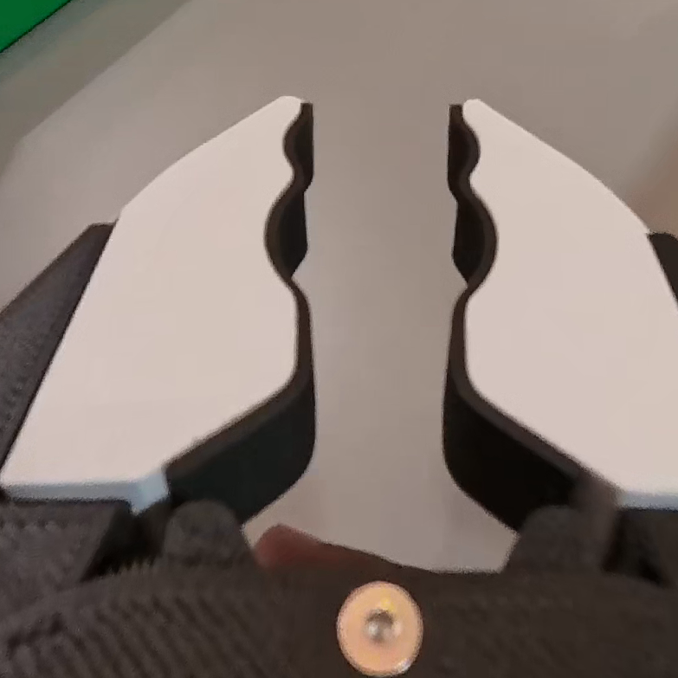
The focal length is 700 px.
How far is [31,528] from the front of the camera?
69mm

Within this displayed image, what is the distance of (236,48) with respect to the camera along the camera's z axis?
34.7 centimetres

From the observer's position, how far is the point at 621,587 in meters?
0.059

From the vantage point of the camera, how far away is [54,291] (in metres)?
0.088

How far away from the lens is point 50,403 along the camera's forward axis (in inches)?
3.03

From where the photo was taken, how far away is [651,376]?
77 millimetres

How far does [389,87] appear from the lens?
29.8 centimetres

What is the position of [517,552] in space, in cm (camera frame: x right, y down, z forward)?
(1.5, 1.6, 6.5)

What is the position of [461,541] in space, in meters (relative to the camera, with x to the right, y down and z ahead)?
(0.034, 0.049, 0.205)

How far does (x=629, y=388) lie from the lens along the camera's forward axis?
0.076 meters

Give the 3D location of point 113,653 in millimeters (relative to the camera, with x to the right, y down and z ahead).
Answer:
(-15, 20, 58)

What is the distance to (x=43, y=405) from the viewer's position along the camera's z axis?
7.7 centimetres
